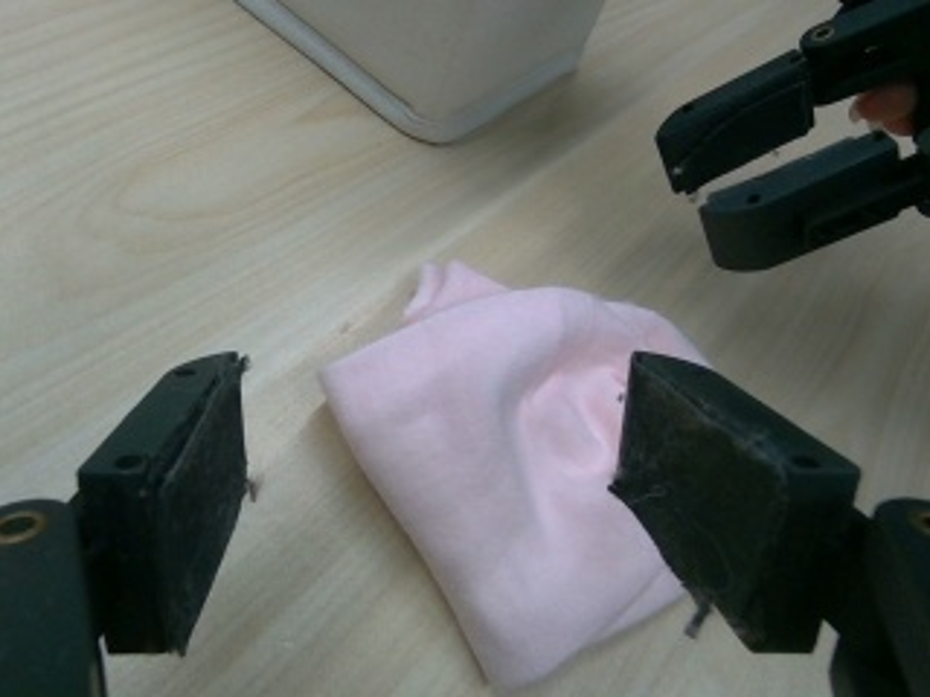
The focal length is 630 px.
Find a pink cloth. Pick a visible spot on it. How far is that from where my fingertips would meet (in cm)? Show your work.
Where the fingertips would meet: pixel (437, 390), depth ≈ 11.4 cm
Pink cloth: pixel (475, 402), depth ≈ 14.9 cm
Ahead = object depth − fingertip depth = 14.9 − 11.4 = 3.5 cm
Right of the fingertips ≈ 1.2 cm
Down from the fingertips ≈ 0.5 cm
Straight-line distance = √(ahead² + right² + down²) = √(3.5² + 1.2² + 0.5²) = 3.7 cm
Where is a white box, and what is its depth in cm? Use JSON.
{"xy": [440, 62], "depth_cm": 19.8}
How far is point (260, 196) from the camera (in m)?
0.195
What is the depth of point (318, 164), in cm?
20.7
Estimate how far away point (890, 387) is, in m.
0.213
